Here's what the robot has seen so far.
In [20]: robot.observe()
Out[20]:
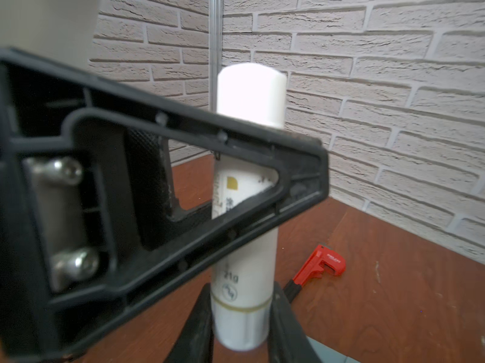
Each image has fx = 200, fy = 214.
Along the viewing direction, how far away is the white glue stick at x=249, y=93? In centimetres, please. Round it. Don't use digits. six centimetres
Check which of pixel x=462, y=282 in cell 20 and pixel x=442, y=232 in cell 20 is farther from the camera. pixel x=442, y=232 in cell 20
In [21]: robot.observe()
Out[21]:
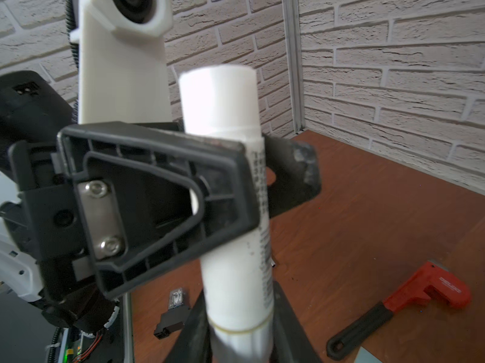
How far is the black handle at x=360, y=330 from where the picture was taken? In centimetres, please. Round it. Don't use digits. thirty centimetres
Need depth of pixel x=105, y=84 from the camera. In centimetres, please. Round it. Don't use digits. ten centimetres
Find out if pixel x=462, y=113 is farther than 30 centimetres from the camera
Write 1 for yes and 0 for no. 1
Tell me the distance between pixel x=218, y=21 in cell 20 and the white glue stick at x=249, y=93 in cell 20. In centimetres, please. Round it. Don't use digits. eighty centimetres
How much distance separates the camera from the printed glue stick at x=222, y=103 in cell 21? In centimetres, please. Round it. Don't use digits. five centimetres
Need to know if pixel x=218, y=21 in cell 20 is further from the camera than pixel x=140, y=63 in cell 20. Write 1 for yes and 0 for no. 1
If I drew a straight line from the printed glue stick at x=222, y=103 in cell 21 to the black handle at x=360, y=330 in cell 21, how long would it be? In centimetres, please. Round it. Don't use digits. thirty-seven centimetres
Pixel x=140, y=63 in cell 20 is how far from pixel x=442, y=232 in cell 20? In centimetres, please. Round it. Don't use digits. eighty-nine centimetres
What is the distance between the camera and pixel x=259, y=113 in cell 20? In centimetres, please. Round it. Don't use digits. six centimetres
